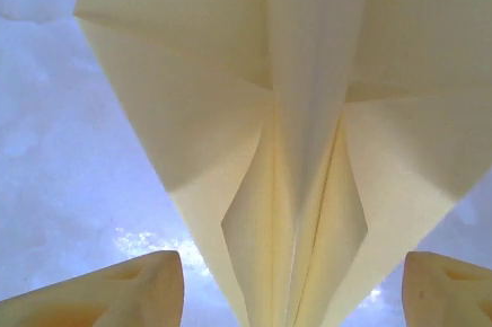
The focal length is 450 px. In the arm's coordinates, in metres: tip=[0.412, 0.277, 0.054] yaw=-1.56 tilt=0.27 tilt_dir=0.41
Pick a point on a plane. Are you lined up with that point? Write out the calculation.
Plane: at (325, 55)
Going straight down, the gripper lands at: (298, 251)
Gap right in the image ≈ 0.005 m
Gap up in the image ≈ 0.045 m
Image right, in the arm's axes = (cos(yaw), sin(yaw)) = (cos(-1.56), sin(-1.56)) = (0.011, -1.000)
Image up, in the arm's axes = (-sin(yaw), cos(yaw)) = (1.000, 0.011)
Move = gap right * image right + gap up * image up = 0.005 * (0.011, -1.000) + 0.045 * (1.000, 0.011) = (0.045, -0.005) m
Target = tip + move = (0.412, 0.277) + (0.045, -0.005) = (0.457, 0.272) m
Distance to move = sqrt(0.045^2 + (-0.005)^2) = 0.045 m
Lined up (within 0.02 m)? 0.045 >= 0.02, so no
